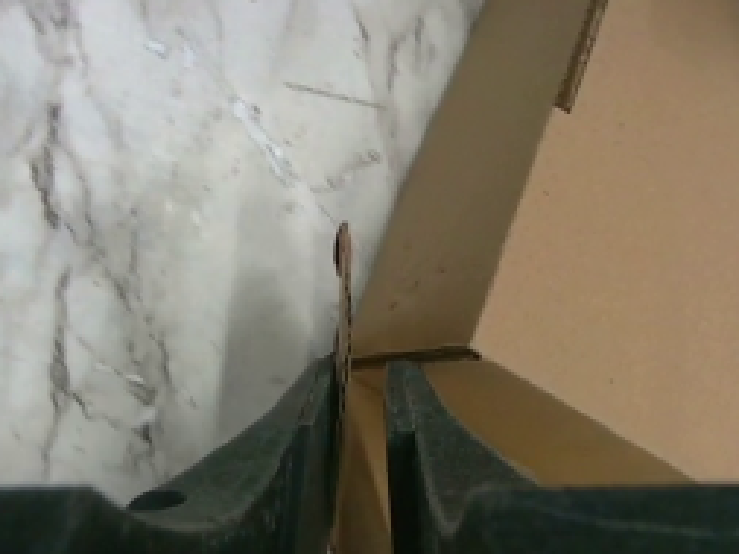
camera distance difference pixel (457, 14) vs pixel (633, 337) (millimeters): 78
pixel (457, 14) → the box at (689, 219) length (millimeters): 109
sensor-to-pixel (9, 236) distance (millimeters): 153
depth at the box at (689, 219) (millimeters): 160
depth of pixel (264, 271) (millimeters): 179
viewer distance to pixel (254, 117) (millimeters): 184
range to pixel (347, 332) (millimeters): 178
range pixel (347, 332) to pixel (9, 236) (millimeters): 85
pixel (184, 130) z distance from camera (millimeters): 174
